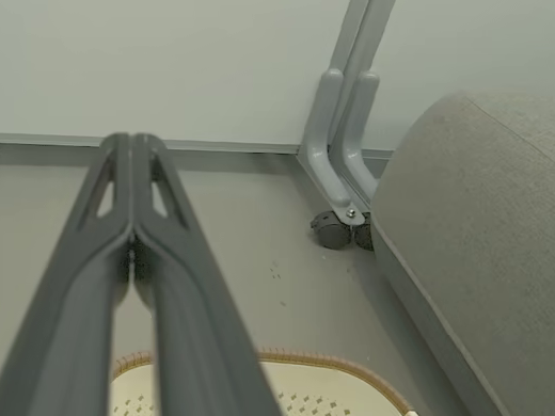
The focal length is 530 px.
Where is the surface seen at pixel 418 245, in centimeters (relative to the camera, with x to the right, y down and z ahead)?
(16.6, 4.2, 73.2)

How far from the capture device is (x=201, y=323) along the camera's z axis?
69 mm

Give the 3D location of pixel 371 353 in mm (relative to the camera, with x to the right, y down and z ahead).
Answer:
(115, 186, 784)

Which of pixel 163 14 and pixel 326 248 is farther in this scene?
pixel 326 248

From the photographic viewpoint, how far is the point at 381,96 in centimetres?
101.1

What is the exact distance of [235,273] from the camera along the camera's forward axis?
0.821 m

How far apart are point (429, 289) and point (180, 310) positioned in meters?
0.675

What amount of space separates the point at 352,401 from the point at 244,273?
0.986 feet

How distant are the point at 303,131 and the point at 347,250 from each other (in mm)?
225

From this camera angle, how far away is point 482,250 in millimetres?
641

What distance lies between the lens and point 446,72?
40.20 inches

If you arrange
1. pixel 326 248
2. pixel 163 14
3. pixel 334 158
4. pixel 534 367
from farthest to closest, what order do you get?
pixel 334 158, pixel 326 248, pixel 163 14, pixel 534 367

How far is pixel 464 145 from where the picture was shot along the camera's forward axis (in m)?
0.685

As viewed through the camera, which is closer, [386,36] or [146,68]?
[146,68]

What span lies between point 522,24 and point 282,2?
17.21 inches

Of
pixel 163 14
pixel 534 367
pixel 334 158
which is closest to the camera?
pixel 534 367

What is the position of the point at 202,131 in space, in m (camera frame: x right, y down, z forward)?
(-0.127, -0.134, 0.936)

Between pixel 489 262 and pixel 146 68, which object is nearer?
pixel 489 262

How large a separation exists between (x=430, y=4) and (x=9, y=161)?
773 millimetres

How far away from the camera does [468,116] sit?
0.699 metres

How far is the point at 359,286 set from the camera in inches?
34.64

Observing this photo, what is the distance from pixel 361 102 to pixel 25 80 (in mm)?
584

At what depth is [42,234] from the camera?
760 millimetres
